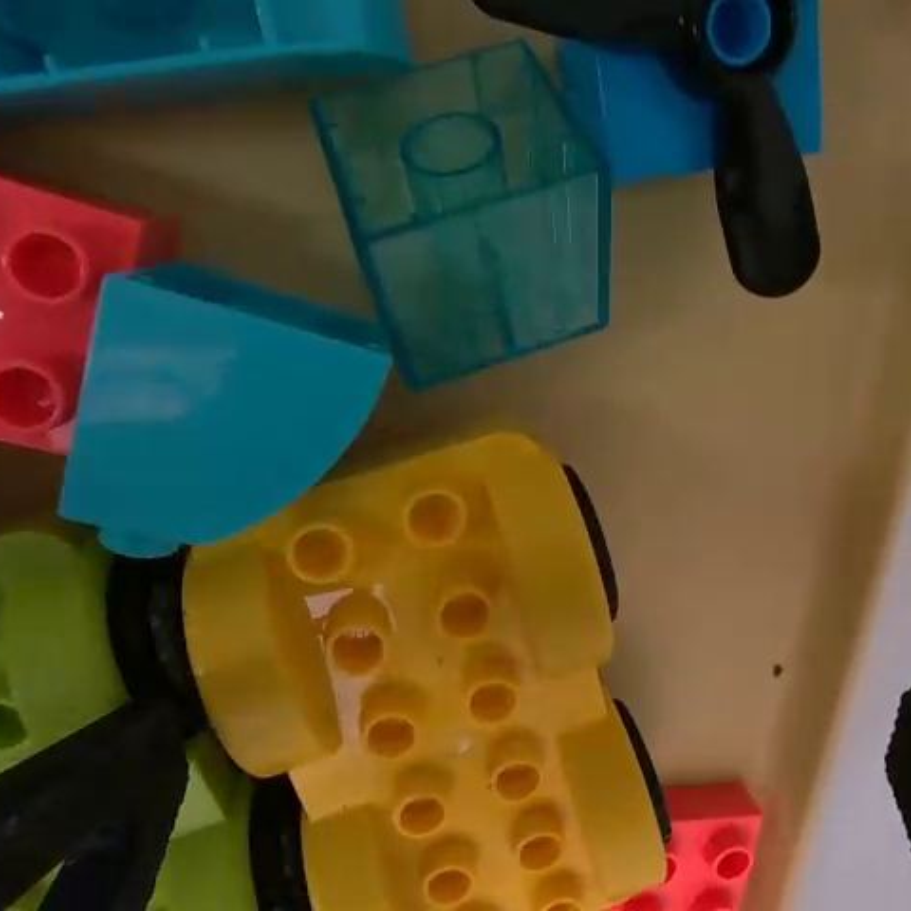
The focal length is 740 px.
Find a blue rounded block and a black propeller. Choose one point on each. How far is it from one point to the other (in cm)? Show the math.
Blue rounded block: pixel (215, 409), depth ≈ 9.1 cm
Black propeller: pixel (765, 192), depth ≈ 9.8 cm
Offset across the image ≈ 7.6 cm
Depth offset = 9.8 - 9.1 = 0.7 cm
Straight-line distance = √(offset across the image² + depth offset²) = √(7.6² + 0.7²) = 7.6 cm
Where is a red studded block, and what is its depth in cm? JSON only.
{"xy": [37, 302], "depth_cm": 9.2}
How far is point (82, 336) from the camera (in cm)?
9.4
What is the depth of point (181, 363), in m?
0.089
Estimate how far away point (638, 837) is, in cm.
12.8
